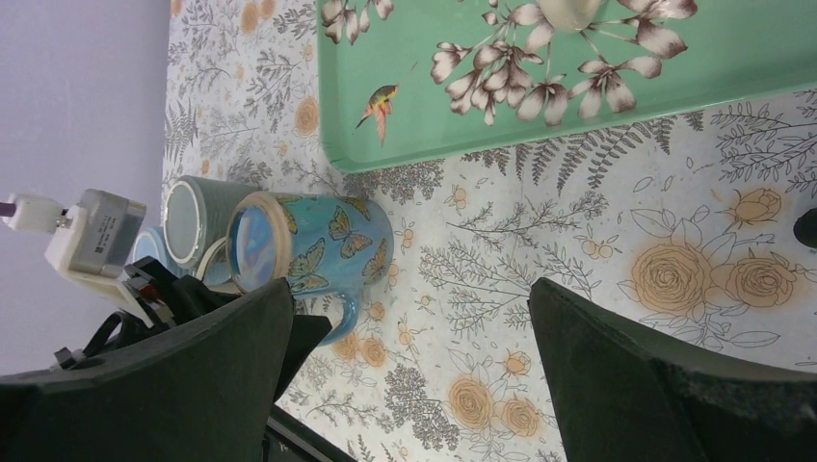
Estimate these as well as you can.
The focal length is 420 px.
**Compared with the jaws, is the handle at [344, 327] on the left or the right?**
Left, I think.

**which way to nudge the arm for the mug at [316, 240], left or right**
Easy: left.

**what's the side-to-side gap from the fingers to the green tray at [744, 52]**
17.4 centimetres right or so.

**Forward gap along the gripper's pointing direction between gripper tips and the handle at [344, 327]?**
Approx. 10.2 centimetres.

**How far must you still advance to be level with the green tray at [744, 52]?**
About 13.0 centimetres along the axis.

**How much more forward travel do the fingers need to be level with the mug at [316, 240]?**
The mug at [316, 240] is 11.3 centimetres ahead.

